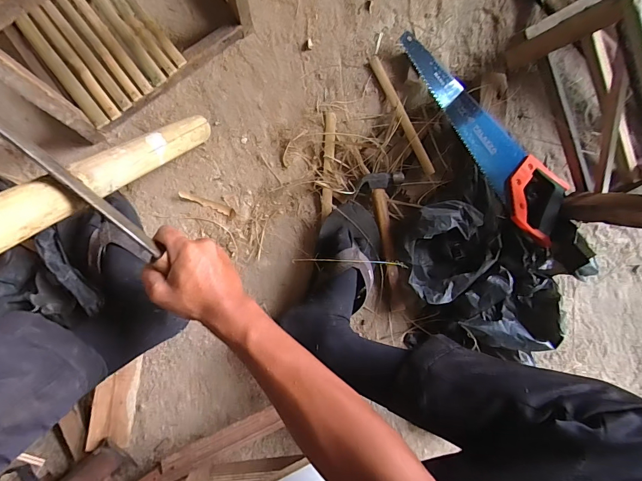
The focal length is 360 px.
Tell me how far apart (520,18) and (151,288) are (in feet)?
2.554

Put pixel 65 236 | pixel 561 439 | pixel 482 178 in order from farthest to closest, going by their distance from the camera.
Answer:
pixel 482 178 → pixel 65 236 → pixel 561 439

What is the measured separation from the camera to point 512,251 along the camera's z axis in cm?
60.6

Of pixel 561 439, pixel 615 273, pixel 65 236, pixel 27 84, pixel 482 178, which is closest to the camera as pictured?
pixel 561 439

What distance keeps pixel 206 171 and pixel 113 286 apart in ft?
0.740

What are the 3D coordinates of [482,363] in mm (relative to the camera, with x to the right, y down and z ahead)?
(205, 156, 461)

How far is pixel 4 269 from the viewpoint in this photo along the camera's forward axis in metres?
0.516

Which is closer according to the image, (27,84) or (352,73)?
(27,84)

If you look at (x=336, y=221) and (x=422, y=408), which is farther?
(x=336, y=221)

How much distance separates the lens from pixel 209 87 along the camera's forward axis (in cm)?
60.7

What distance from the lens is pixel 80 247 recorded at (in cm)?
53.3

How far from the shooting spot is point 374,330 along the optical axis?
65.3cm

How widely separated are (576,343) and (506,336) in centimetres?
23.1

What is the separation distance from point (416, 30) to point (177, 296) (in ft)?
1.948

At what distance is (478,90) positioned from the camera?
0.635 meters

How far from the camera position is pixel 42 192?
0.330 meters

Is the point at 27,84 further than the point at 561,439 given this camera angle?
Yes

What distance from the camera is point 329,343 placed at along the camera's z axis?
0.528 meters

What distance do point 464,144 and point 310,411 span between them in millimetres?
512

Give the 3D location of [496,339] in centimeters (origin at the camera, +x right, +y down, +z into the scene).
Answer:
(28.3, 15.8, 58.2)

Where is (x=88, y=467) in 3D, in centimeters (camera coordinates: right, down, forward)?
(-35.9, 35.1, 57.2)

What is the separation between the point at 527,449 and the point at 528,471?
19 mm

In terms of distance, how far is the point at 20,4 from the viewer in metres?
0.342
